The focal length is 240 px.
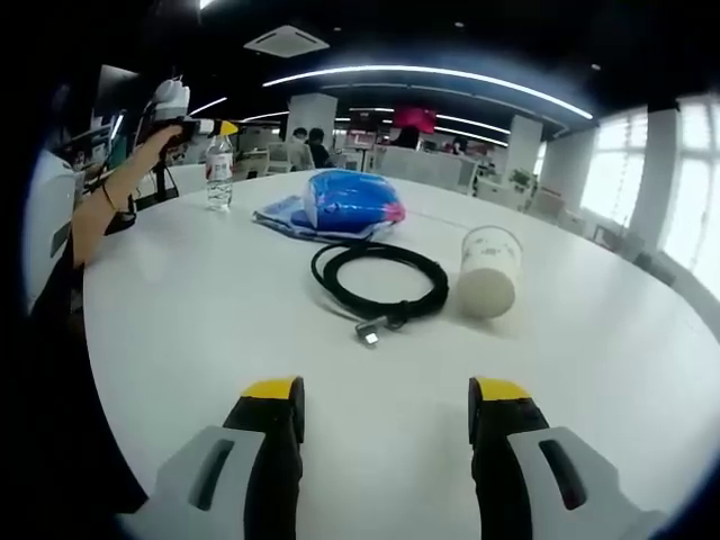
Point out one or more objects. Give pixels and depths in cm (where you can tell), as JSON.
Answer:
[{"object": "coiled black cable", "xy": [379, 281]}, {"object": "blue plastic bag", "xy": [343, 203], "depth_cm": 31.2}, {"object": "white paper cup", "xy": [487, 270], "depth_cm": 18.3}, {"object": "white table", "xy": [203, 326], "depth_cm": 15.2}]

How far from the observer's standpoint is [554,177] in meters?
3.32

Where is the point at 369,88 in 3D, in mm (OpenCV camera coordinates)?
(-206, -3685, 3658)

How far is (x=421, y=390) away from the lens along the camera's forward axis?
0.14 meters

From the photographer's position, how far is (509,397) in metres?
0.08

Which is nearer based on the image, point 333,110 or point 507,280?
point 507,280

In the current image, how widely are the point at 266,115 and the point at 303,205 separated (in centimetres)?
507.9

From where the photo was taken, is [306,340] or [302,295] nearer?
[306,340]

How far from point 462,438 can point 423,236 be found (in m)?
0.34

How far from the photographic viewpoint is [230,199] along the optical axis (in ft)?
1.36

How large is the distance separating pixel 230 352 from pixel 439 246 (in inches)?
13.05

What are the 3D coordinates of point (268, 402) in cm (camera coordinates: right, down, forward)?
(-4.5, 5.2, 7.8)

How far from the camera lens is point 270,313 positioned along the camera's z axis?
0.18m

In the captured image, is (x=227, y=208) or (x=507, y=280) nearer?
(x=507, y=280)

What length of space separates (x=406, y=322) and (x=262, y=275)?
15.7cm

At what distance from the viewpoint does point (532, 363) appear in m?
0.17

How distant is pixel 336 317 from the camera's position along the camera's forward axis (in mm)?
196

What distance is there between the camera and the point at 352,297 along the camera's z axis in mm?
203
